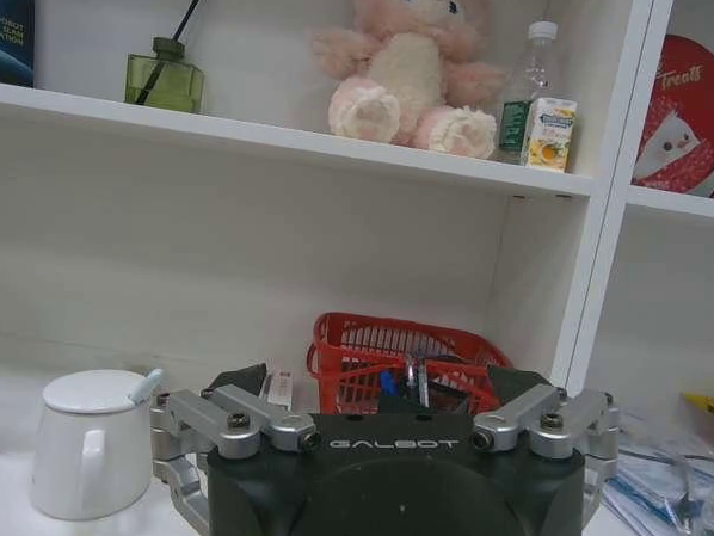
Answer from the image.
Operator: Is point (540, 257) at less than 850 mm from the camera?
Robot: Yes.
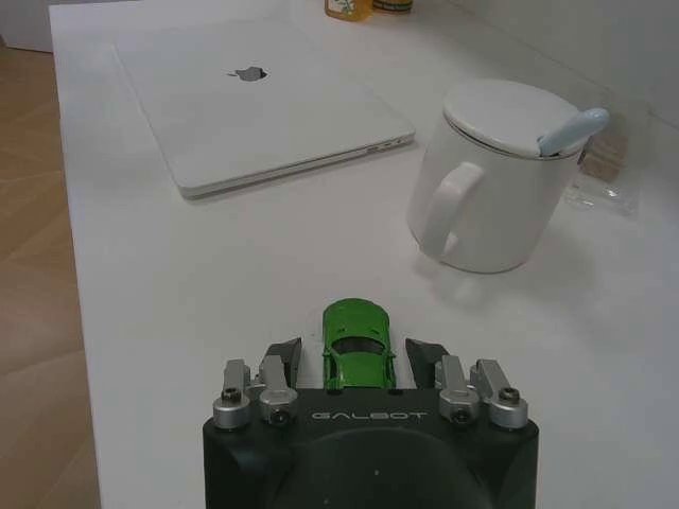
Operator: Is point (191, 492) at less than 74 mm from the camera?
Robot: No.
